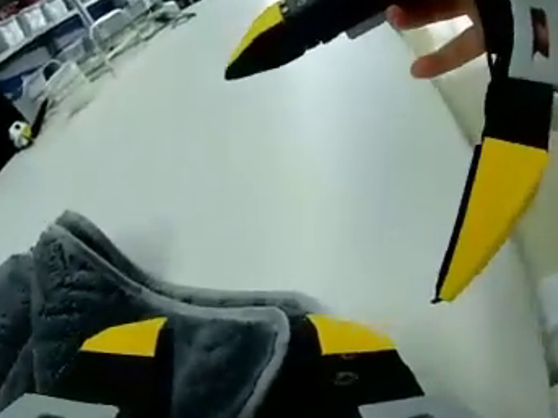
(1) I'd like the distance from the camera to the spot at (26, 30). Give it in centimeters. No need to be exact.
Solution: 199 centimeters
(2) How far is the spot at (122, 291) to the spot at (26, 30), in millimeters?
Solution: 3056 millimeters
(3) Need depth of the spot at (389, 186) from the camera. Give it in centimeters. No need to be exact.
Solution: 20 centimeters
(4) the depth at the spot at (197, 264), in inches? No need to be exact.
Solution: 9 inches
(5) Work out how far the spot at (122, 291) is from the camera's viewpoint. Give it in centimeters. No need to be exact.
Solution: 18 centimeters
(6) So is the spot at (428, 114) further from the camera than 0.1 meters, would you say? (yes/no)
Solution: yes
